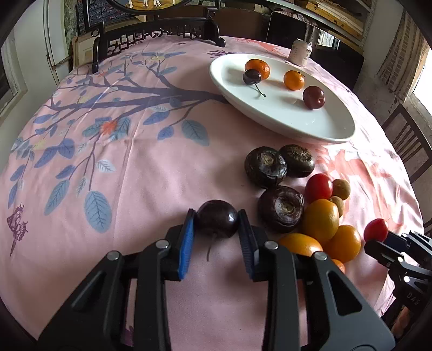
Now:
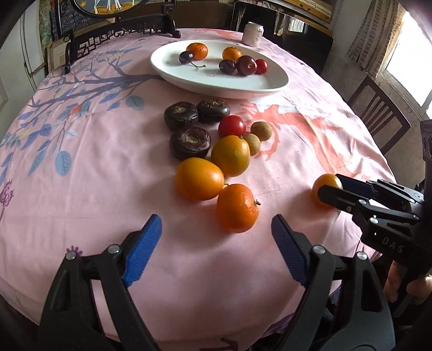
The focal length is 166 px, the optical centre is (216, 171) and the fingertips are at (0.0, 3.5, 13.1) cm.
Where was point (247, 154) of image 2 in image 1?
[337, 221]
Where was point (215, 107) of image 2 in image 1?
[305, 160]
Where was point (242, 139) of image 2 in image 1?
[332, 204]
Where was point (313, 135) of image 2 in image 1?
[372, 186]
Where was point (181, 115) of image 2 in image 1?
[271, 170]
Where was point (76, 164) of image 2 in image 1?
[119, 218]
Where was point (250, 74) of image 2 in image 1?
[316, 108]
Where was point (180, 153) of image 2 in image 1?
[272, 225]
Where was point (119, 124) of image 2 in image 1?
[179, 165]
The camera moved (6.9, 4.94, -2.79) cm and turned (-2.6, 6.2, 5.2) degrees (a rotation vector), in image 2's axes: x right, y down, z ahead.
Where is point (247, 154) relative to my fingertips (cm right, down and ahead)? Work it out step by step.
In image 1: (337, 221)
Lens distortion: too large to triangulate
Depth by eye ≈ 15.0 cm
Right of the camera = (x - centre x) × depth / focal length = (247 - 216) × 15.0 / 166 = 2.8 cm
Down from the camera = (y - centre y) × depth / focal length = (154 - 171) × 15.0 / 166 = -1.5 cm
Offset = (right, down, depth) - fingertips = (2.8, -1.5, 15.0) - (0.0, 3.5, 13.1) = (2.8, -5.0, 1.9) cm
Would closing now pinch that exact spot? no
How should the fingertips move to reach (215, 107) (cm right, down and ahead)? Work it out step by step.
In image 1: (305, 160)
Lens distortion: too large to triangulate
Depth by eye ≈ 18.2 cm
Right of the camera ≈ 0.0 cm
Down from the camera ≈ -7.4 cm
Offset = (right, down, depth) - fingertips = (0.0, -7.4, 18.2) - (0.0, 3.5, 13.1) = (0.0, -10.9, 5.1) cm
Would closing now pinch that exact spot? no
